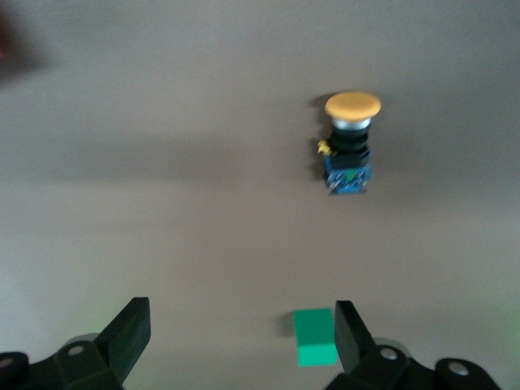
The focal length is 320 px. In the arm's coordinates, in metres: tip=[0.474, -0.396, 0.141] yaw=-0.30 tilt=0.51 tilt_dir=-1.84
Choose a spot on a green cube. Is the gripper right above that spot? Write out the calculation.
Green cube: at (314, 322)
Going straight down, the gripper lands at: (246, 174)
Gap right in the picture ~ 0.076 m
Gap up in the picture ~ -0.212 m
Picture right, in the arm's axes = (cos(yaw), sin(yaw)) = (cos(-0.30), sin(-0.30)) = (0.955, -0.296)
Picture up, in the arm's axes = (-sin(yaw), cos(yaw)) = (0.296, 0.955)
Move = gap right * picture right + gap up * picture up = 0.076 * (0.955, -0.296) + (-0.212) * (0.296, 0.955) = (0.010, -0.225) m
Goal = tip + move = (0.474, -0.396) + (0.010, -0.225) = (0.484, -0.621) m
Length of the move = sqrt(0.010**2 + (-0.225)**2) = 0.225 m
Lined up (within 0.02 m)? 0.225 >= 0.02, so no
